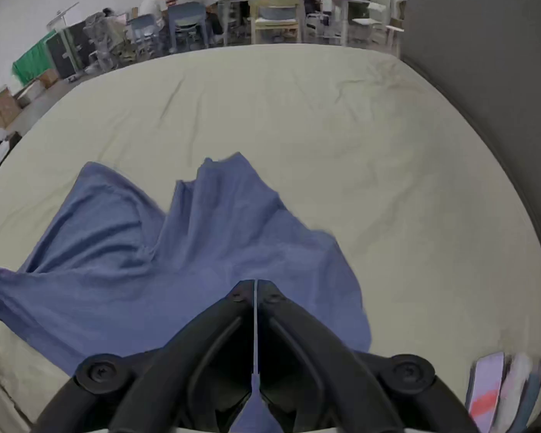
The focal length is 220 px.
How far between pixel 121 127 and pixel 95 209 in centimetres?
30.3

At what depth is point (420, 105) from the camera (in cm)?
50.1

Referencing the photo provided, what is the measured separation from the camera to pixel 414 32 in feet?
1.92

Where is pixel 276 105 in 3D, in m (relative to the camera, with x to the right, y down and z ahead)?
(0.019, -0.268, 0.489)

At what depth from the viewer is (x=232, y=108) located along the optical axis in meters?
0.49

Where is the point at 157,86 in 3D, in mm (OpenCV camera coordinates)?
(-405, -464, 625)

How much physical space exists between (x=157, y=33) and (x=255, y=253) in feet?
11.45

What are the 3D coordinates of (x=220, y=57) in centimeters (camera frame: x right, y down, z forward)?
(-21.0, -68.4, 76.2)

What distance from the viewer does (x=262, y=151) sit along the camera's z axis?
399 millimetres

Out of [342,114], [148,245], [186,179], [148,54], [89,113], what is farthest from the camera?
[148,54]

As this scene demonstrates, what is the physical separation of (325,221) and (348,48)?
1.04 metres

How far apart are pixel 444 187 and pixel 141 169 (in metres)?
0.60

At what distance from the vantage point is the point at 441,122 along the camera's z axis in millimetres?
455

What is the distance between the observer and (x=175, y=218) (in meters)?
0.30

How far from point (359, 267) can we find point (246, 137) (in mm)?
319

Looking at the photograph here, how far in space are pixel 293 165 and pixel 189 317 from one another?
28.9cm

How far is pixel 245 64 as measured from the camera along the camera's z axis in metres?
0.68

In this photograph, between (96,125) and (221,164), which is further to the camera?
(96,125)

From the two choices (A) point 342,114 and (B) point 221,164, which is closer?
(B) point 221,164

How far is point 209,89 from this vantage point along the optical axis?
56.3 centimetres

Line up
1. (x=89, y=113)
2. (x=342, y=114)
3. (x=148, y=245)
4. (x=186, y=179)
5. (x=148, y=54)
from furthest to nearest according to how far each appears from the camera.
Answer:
(x=148, y=54)
(x=89, y=113)
(x=342, y=114)
(x=186, y=179)
(x=148, y=245)

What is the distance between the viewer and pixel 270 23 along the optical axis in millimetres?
1796
